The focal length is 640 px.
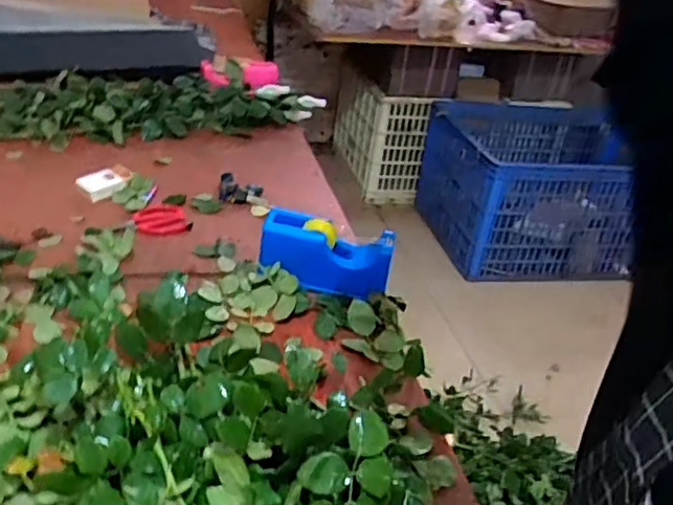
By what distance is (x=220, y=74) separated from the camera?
5.955 ft

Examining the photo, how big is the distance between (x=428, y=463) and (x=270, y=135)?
45.06 inches

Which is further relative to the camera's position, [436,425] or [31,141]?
[31,141]

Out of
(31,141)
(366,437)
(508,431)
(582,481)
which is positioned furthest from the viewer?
(508,431)

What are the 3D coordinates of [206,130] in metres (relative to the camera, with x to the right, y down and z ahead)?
(-0.325, -0.305, 1.587)

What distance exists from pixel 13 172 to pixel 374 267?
75.8cm

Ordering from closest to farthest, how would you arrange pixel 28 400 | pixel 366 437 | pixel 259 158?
pixel 366 437, pixel 28 400, pixel 259 158

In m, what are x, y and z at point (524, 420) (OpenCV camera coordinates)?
(0.610, 0.545, 2.080)

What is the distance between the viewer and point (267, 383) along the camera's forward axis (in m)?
0.698

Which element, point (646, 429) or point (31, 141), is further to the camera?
point (31, 141)

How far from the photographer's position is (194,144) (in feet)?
5.008

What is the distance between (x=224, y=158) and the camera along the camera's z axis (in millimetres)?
1513

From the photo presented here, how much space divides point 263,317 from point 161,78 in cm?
104.0

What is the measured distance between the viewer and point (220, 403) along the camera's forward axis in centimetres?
61.5

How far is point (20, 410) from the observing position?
69.0cm

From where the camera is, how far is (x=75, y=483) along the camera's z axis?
0.583m

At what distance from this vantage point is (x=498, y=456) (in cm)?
178.3

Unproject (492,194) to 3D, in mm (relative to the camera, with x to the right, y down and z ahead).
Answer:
(698, -261, 2874)

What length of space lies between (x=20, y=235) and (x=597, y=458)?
3.422 feet

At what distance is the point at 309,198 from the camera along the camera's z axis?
136.5 centimetres

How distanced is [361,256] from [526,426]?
1.309 metres

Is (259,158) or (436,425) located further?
(259,158)

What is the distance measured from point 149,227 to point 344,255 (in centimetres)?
36.3
